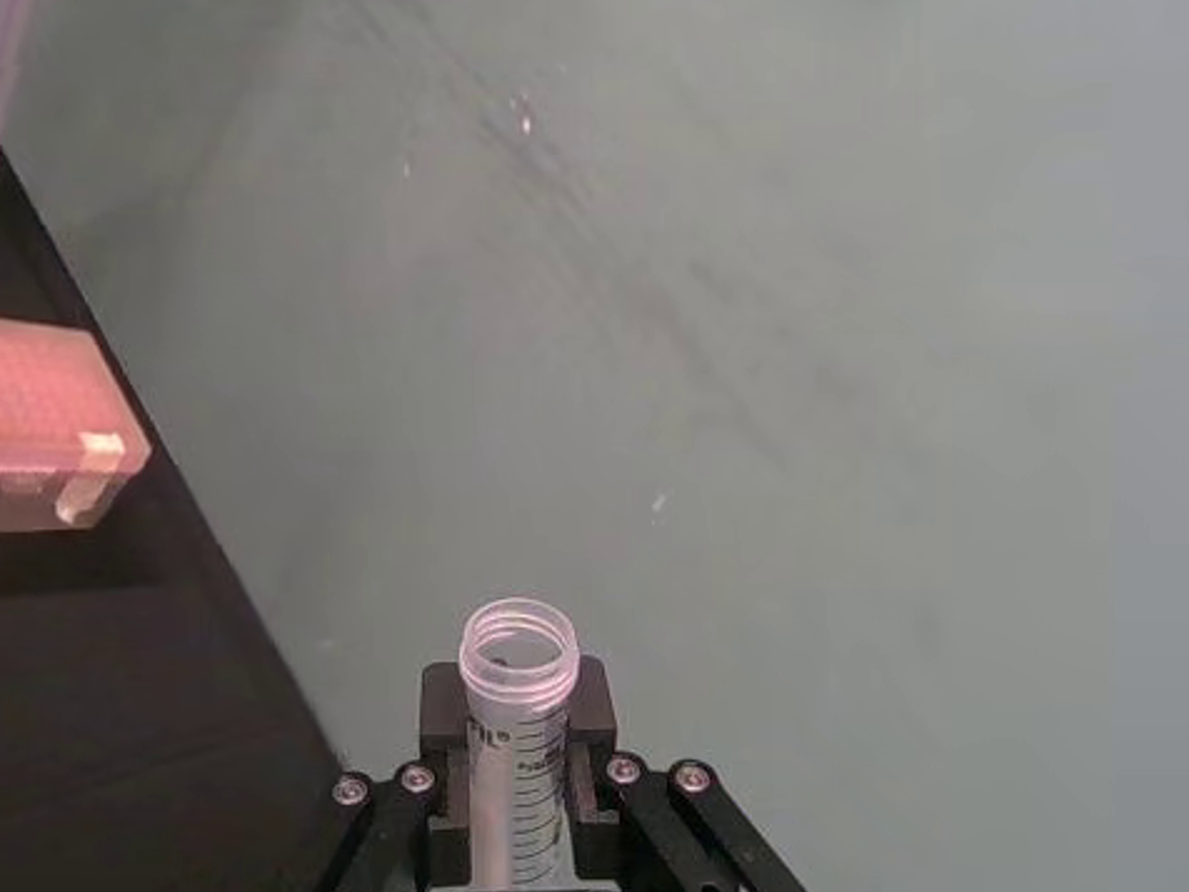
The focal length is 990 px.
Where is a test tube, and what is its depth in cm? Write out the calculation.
Position in the image: (518, 643)
Endpoints: (468, 744), (563, 744)
Size in the image = 563 - 468 = 95 px
True size: about 1.4 cm
Distance from the camera = focal length * true size / size in the image = 990 * 1.4 / 95 = 14.6 cm
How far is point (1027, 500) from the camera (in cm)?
59.9
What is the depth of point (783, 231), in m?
0.704
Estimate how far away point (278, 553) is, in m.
0.977
